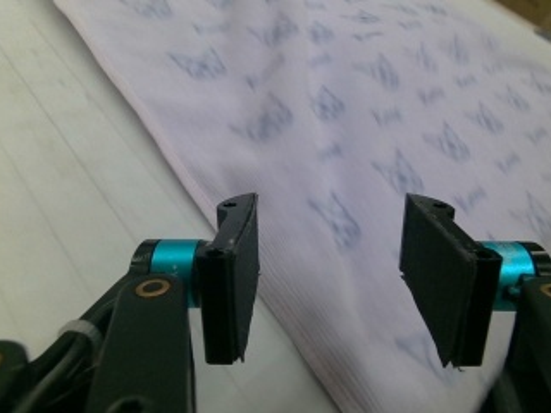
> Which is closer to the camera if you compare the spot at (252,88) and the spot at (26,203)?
spot at (26,203)
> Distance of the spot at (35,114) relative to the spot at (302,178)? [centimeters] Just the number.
11.5
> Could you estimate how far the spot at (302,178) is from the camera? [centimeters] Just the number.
17.1
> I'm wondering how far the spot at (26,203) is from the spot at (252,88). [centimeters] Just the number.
12.1
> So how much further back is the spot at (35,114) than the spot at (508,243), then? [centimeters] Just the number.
8.0
